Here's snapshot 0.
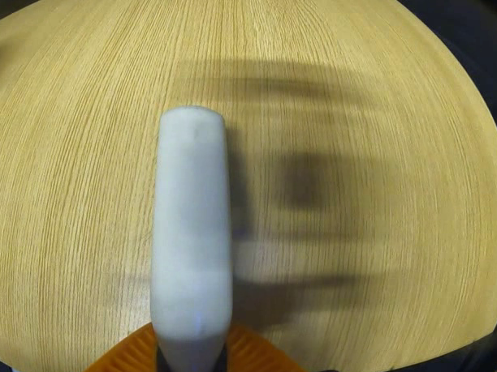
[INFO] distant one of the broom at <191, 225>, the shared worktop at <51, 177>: The shared worktop
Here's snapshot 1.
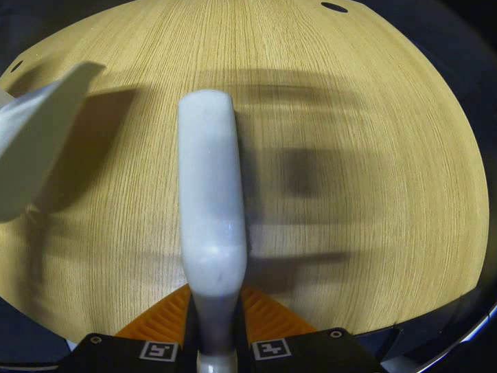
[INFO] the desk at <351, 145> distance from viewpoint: 0.156 m
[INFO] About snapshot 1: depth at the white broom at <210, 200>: 0.105 m
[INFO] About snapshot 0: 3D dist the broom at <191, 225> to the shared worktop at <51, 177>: 0.121 m
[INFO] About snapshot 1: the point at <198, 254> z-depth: 0.099 m
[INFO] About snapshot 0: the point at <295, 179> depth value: 0.156 m
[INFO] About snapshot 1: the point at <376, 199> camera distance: 0.149 m
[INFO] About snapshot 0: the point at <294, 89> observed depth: 0.175 m
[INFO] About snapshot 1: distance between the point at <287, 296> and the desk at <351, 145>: 0.134 m
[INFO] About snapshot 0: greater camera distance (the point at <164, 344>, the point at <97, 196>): The point at <97, 196>
